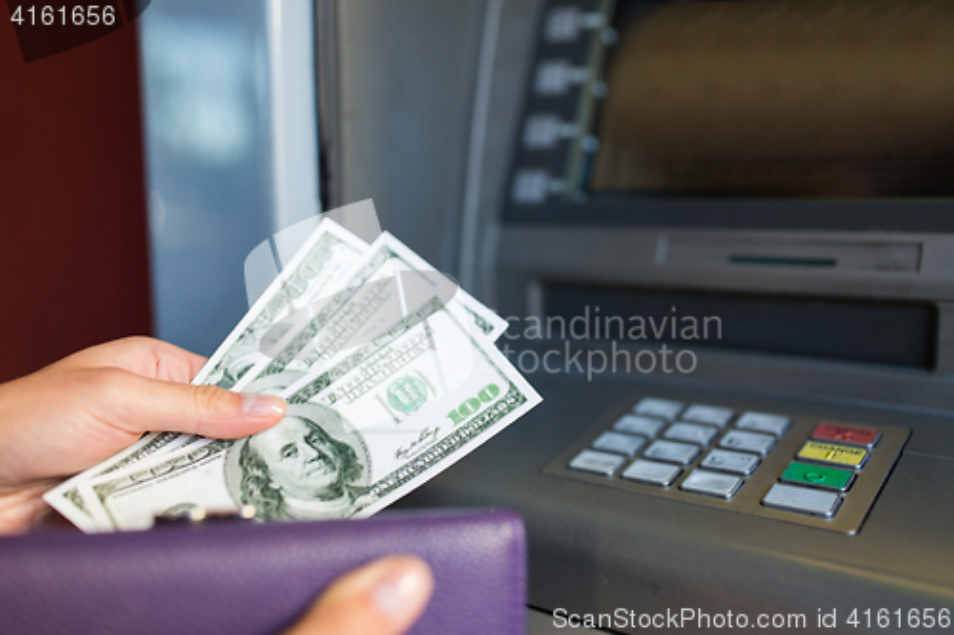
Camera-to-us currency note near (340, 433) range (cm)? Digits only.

36.9

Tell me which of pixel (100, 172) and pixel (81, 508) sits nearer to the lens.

pixel (81, 508)

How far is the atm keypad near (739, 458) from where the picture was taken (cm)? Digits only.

34.8

